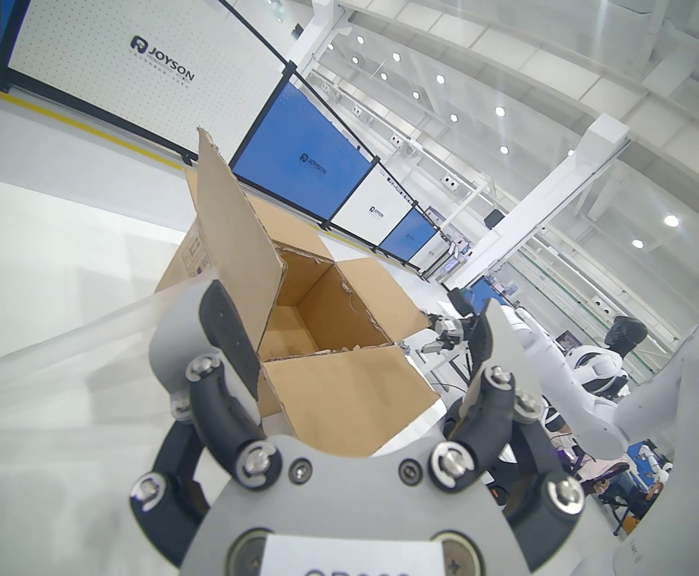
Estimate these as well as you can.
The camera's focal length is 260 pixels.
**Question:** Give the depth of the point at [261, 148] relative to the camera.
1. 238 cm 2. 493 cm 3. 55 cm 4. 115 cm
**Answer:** 1

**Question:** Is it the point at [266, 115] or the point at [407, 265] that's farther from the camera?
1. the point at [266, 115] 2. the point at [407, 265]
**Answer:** 2

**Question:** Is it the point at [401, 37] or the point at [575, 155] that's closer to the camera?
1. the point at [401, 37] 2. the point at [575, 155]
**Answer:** 2

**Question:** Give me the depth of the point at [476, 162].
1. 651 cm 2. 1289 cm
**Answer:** 1

